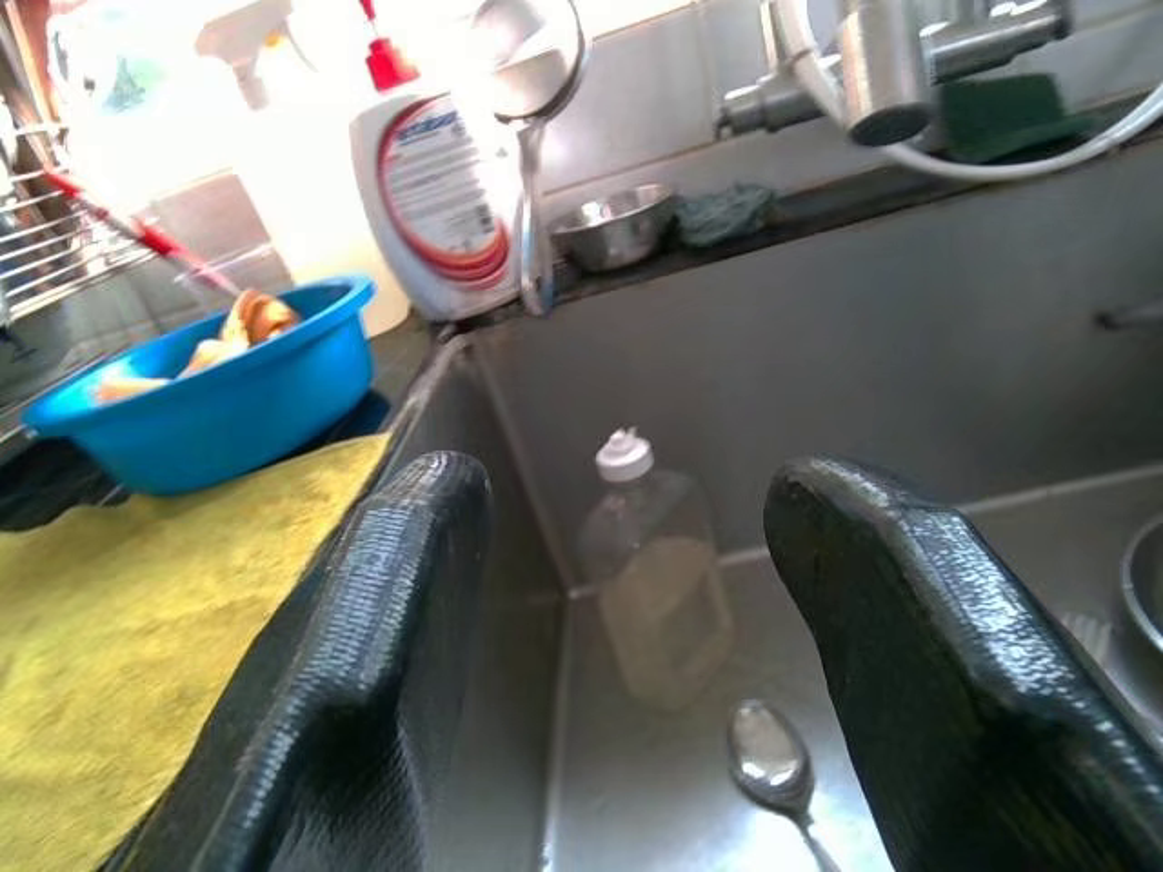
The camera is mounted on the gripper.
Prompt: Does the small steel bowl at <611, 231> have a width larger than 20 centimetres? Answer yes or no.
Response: no

